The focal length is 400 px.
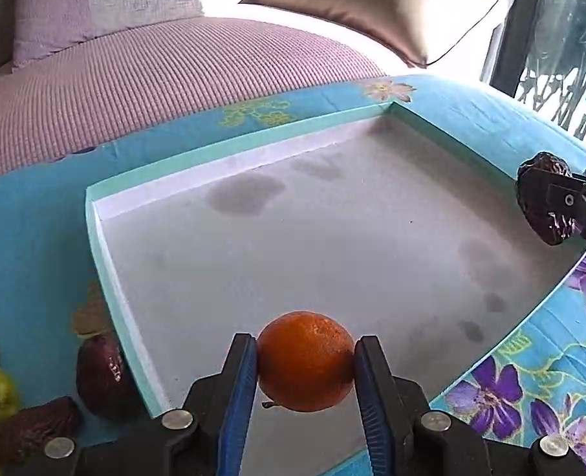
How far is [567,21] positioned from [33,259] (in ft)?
4.831

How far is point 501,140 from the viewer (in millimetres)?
384

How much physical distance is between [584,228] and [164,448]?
6.12 inches

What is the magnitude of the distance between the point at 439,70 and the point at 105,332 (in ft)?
1.921

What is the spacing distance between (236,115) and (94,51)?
0.352 meters

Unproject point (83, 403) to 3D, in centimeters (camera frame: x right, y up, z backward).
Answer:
(-11.1, -8.6, -17.5)

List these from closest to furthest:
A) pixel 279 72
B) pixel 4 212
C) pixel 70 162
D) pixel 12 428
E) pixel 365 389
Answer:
pixel 365 389, pixel 12 428, pixel 4 212, pixel 70 162, pixel 279 72

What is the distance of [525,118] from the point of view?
0.431 metres

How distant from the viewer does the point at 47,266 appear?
0.789 feet

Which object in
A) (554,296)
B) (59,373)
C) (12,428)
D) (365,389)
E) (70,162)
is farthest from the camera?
(70,162)

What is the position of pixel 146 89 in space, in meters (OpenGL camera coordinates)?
(-0.179, 0.180, -0.437)

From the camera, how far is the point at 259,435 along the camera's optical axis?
171mm

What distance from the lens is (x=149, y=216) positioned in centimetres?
27.5

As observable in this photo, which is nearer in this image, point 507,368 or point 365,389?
point 365,389

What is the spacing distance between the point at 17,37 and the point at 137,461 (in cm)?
78.3

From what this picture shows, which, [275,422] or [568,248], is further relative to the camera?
[568,248]

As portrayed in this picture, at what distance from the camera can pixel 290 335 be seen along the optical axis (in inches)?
4.62

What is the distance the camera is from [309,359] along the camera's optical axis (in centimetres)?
11.3

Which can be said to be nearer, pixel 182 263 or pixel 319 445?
pixel 319 445

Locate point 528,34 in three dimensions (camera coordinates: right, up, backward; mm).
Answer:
(654, 571, -860)

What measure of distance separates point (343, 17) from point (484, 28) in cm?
26.7

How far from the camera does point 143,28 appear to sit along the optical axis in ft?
2.036

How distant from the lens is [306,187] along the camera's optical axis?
0.306 metres
